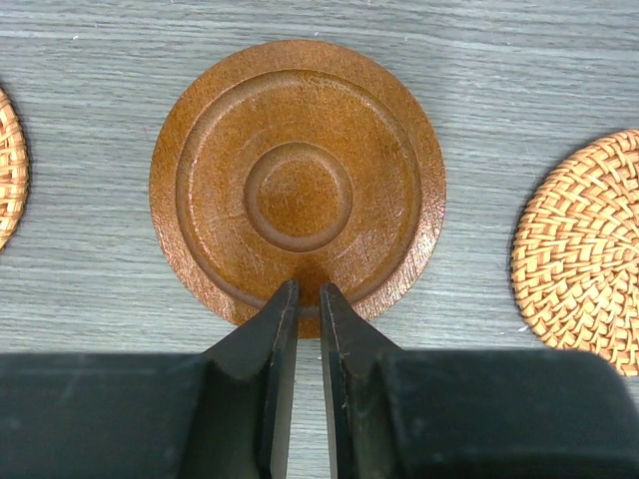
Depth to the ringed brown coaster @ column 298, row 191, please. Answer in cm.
Its depth is about 15.1cm.
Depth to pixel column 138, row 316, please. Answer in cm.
Its depth is about 16.3cm.
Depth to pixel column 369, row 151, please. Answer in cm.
Its depth is about 14.4cm.
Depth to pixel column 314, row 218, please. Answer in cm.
Its depth is about 15.2cm.
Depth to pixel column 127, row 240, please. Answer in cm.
Its depth is about 15.8cm.
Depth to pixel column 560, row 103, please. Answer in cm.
Its depth is about 15.0cm.
